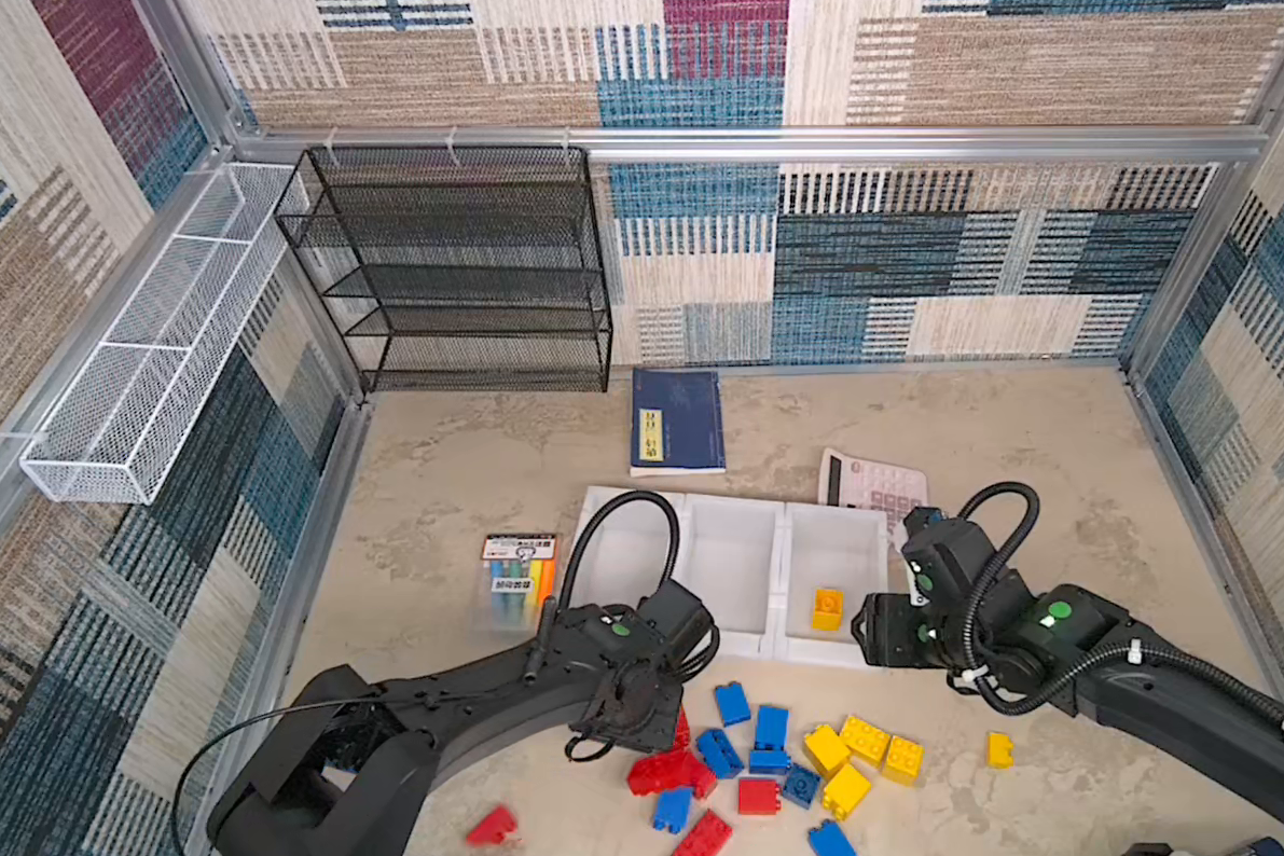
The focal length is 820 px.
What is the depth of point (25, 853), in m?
0.670
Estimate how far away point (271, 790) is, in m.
0.456
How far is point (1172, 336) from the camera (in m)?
1.184
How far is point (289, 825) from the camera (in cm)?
45.0
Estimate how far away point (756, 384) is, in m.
1.213
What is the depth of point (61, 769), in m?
0.709
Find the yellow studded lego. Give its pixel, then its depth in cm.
(863, 737), 86.7 cm
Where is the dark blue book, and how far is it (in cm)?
(677, 412), 116.7 cm
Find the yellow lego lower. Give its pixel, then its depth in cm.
(846, 791), 82.9 cm
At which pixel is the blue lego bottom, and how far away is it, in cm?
(833, 848), 80.7 cm
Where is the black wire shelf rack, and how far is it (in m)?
(441, 268), 1.113 m
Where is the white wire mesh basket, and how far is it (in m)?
(105, 436), 0.711 m
